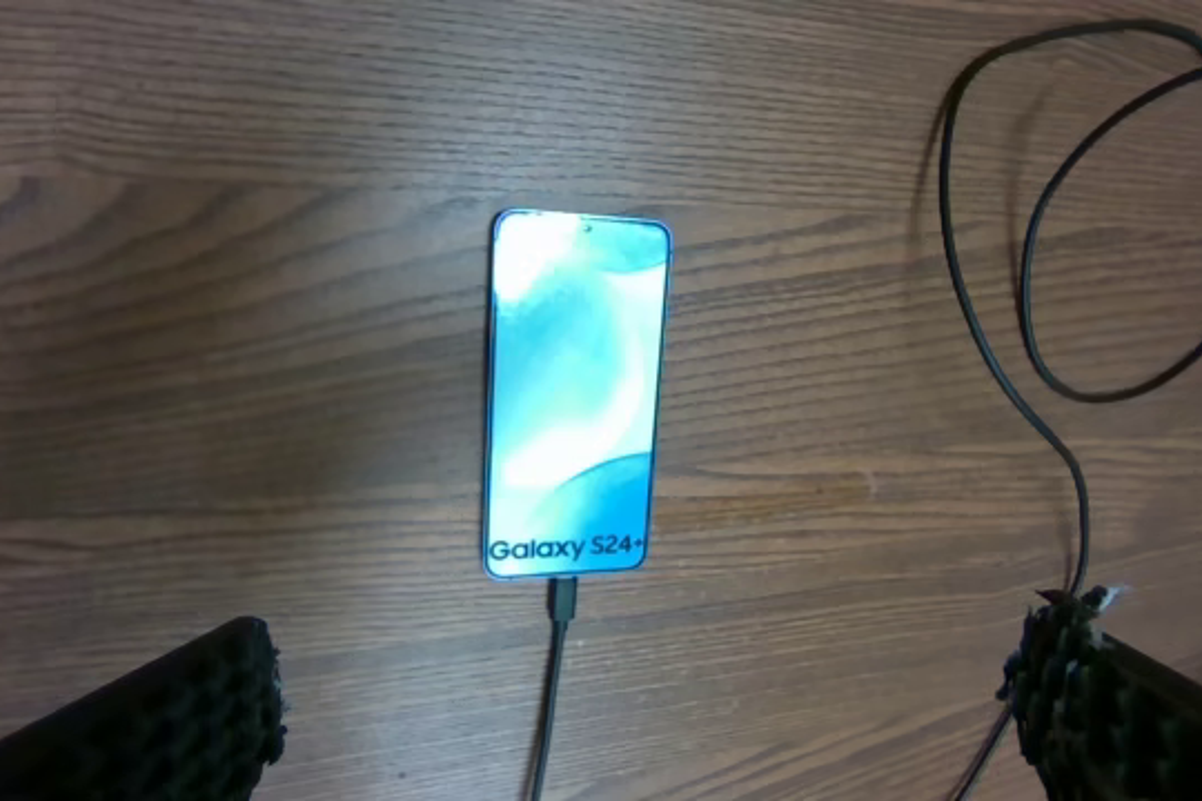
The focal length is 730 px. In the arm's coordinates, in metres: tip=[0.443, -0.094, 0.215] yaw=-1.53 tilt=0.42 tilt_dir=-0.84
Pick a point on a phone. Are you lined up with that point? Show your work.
Phone: at (577, 263)
Spot straight below the gripper: (451, 383)
Offset right in the image ≈ 0.051 m
Offset up in the image ≈ 0.050 m
Image right, in the arm's axes = (cos(yaw), sin(yaw)) = (cos(-1.53), sin(-1.53)) = (0.041, -0.999)
Image up, in the arm's axes = (-sin(yaw), cos(yaw)) = (0.999, 0.041)
Move = offset right * image right + offset up * image up = 0.051 * (0.041, -0.999) + 0.050 * (0.999, 0.041) = (0.052, -0.049) m
Goal = tip + move = (0.443, -0.094) + (0.052, -0.049) = (0.495, -0.143) m
Length of the move = sqrt(0.052^2 + (-0.049)^2) = 0.071 m
Lined up (within 0.02 m)? 0.071 >= 0.02, so no
